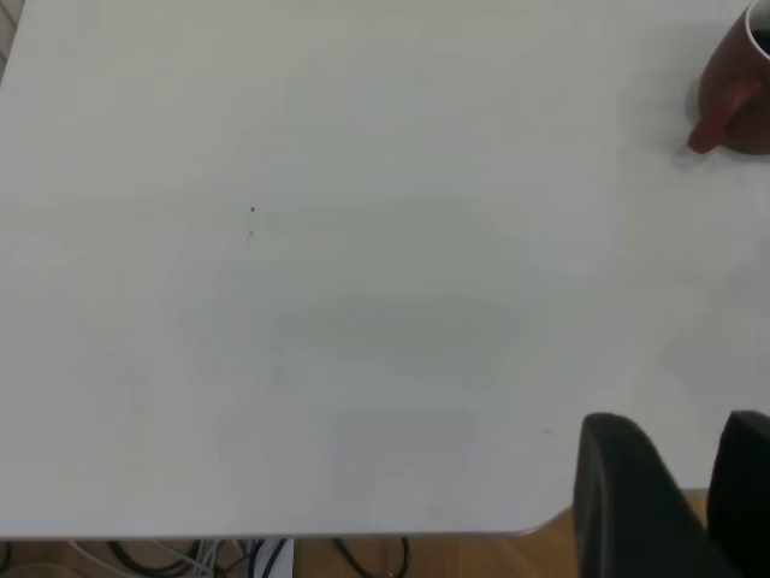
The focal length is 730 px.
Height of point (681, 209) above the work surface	0.0cm
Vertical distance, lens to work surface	46.6cm
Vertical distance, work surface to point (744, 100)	6.7cm
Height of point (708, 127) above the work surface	3.3cm
